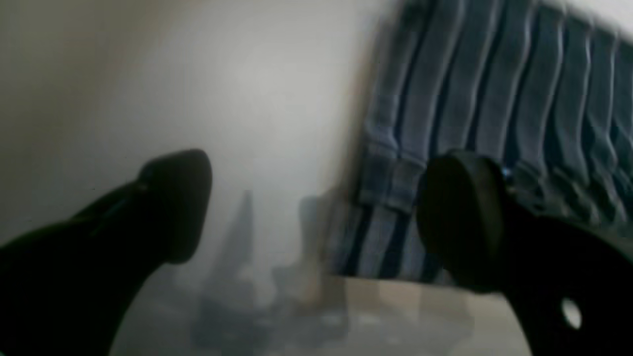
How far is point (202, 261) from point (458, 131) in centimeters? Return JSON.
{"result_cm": 18.2}

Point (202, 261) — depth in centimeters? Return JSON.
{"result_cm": 16.3}

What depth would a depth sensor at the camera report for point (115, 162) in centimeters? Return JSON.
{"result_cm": 16.0}

